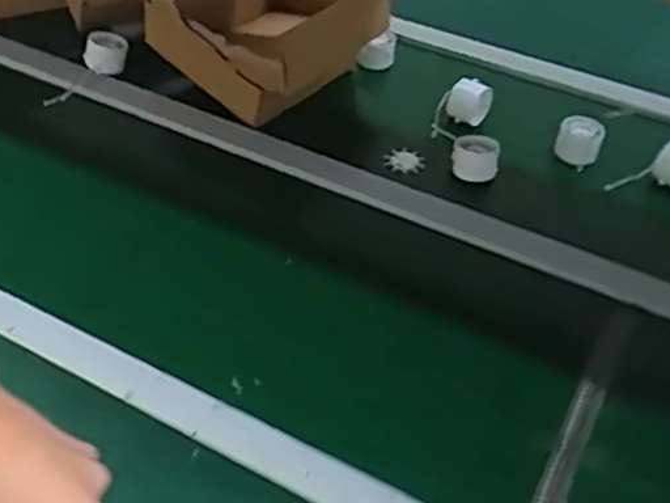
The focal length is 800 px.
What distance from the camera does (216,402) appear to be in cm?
68.0

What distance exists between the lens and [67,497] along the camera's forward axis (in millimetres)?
454

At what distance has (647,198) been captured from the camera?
2.925 feet

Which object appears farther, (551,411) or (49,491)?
(551,411)

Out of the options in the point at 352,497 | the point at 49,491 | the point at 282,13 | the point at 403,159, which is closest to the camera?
the point at 49,491

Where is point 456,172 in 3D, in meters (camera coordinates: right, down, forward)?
(0.138, -0.090, 0.909)

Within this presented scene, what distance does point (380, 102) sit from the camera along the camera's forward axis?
1033 millimetres

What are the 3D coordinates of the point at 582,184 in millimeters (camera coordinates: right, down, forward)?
(283, -77, 911)

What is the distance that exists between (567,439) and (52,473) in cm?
42.4

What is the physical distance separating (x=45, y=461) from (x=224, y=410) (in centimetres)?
23.7

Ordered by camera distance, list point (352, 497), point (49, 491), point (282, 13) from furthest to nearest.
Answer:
point (282, 13) > point (352, 497) > point (49, 491)

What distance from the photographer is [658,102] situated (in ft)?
3.22

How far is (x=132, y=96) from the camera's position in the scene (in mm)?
993

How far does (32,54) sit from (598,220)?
743 mm

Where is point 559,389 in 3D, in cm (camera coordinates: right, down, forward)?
(19.6, 12.1, 69.8)

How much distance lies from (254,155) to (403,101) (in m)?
0.22

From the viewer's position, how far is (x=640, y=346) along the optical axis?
31.91 inches

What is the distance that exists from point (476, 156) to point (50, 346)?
19.11 inches

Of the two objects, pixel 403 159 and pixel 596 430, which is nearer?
pixel 596 430

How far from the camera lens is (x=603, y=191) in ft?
2.95

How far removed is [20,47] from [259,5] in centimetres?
32.2

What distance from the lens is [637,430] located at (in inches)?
26.94

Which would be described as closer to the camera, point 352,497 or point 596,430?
point 352,497
